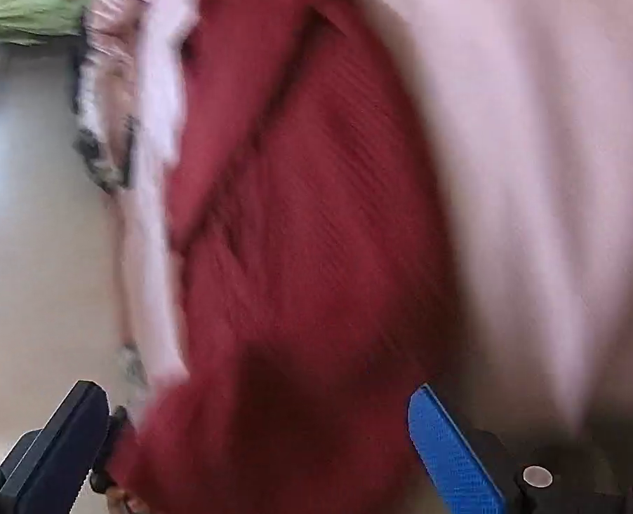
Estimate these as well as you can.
| further back: pixel (x=575, y=463) or pixel (x=471, y=126) | pixel (x=471, y=126) |
| Distance (pixel (x=492, y=271), pixel (x=471, y=126)) | 2.2 inches |
| closer to camera (pixel (x=604, y=365) vs pixel (x=156, y=1)) | pixel (x=604, y=365) |
| pixel (x=156, y=306) depth estimate | 36.5 inches |
| depth of pixel (x=492, y=271) | 6.2 inches |
